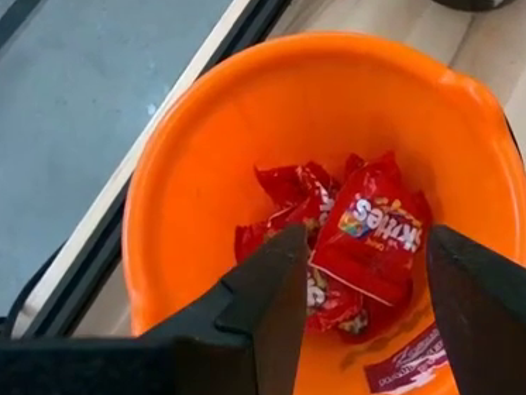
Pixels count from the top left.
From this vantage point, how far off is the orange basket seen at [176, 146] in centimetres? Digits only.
20.4
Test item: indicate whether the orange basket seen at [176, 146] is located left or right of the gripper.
left
